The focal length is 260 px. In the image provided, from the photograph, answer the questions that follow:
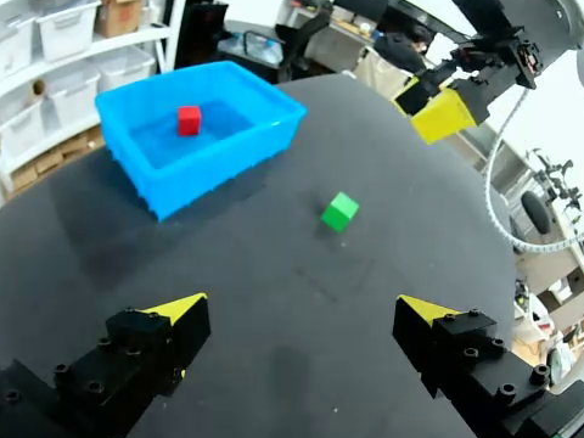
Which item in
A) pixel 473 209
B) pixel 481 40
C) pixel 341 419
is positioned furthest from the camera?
pixel 473 209

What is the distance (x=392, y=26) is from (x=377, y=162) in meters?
2.729

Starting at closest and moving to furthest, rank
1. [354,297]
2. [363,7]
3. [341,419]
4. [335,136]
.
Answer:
[341,419] → [354,297] → [335,136] → [363,7]

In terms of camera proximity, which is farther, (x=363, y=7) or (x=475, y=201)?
(x=363, y=7)

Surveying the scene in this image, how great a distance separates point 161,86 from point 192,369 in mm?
328

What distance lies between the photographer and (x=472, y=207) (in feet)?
1.632

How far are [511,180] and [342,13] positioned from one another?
9.030 ft

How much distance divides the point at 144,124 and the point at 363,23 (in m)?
2.780

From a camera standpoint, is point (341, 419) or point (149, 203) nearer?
point (341, 419)

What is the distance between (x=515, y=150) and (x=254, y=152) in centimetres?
274.8

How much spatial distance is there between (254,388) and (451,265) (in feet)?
1.118

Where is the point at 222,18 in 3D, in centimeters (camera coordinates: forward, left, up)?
(125.8, 47.7, 129.6)

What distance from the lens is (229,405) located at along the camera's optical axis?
160 millimetres

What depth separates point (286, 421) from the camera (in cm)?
16.5

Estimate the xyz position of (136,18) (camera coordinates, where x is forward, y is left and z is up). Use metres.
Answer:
(0.782, 0.772, 0.947)

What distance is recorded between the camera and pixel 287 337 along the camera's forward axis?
214mm

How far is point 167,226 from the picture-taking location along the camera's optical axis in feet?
0.773

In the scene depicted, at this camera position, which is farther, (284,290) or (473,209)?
(473,209)

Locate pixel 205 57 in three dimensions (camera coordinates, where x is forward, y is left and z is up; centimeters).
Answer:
(143.2, 60.9, 108.9)

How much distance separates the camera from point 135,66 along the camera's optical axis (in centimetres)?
100.2

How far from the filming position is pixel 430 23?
200.6cm

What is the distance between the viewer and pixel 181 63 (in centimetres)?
129.6

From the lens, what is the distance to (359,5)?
2.058 m
